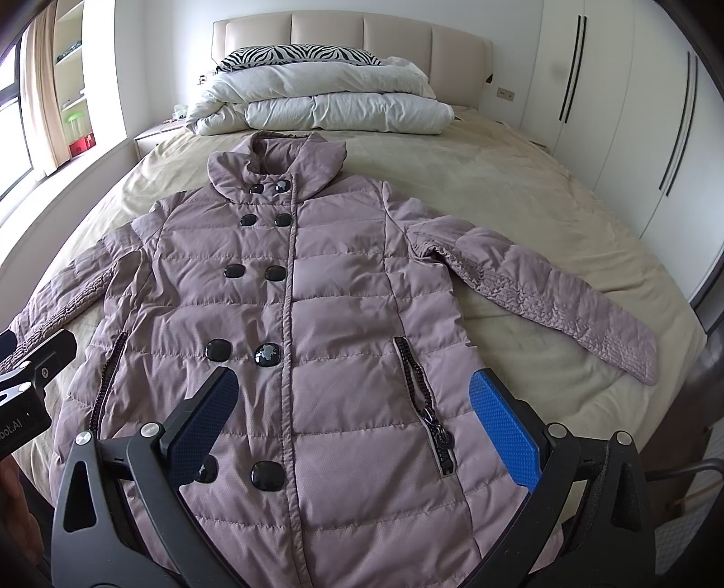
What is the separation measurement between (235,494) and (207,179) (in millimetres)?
630

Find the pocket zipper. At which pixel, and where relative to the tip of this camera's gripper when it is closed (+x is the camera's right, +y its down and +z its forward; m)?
(430, 416), offset (0.073, 0.087, 0.115)

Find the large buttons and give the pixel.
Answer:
[267, 353]

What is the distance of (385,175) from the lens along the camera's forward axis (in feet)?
1.952

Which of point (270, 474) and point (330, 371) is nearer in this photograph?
point (270, 474)

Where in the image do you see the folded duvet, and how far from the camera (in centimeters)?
[326,104], 74.9 centimeters

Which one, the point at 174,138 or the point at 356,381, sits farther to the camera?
the point at 174,138

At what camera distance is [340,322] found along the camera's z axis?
0.308m

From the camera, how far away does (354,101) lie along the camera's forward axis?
0.752 meters

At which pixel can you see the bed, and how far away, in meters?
[521,204], 0.579 meters

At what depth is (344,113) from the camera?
0.768 meters

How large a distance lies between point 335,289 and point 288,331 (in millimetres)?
81

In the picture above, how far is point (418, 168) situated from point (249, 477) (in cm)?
70.1

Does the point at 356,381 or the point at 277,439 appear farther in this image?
the point at 356,381

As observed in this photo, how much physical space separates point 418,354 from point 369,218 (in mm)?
233

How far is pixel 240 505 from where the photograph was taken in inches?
6.60

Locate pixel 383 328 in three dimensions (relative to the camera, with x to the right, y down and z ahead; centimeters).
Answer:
(3.3, 4.3, 30.9)

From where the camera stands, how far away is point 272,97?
2.386 feet

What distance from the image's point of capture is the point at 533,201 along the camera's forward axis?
0.600 m

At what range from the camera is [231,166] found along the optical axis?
0.445m

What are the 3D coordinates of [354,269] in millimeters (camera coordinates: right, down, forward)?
(1, -26, 361)
